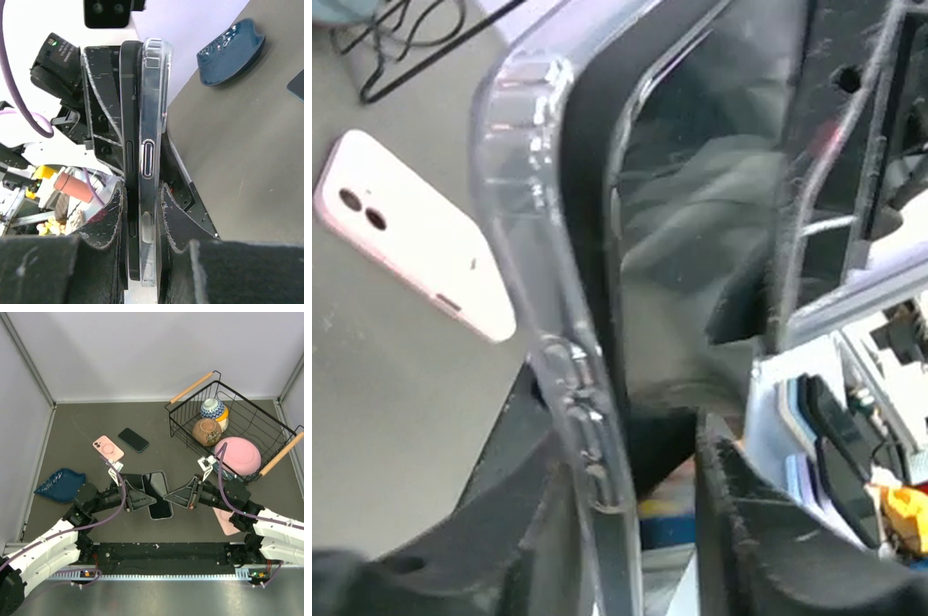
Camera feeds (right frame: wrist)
(1) gap between jaw tips and the phone at 680,217?
[A] 205 mm
[B] 55 mm
[C] 29 mm
[D] 106 mm
Solution: B
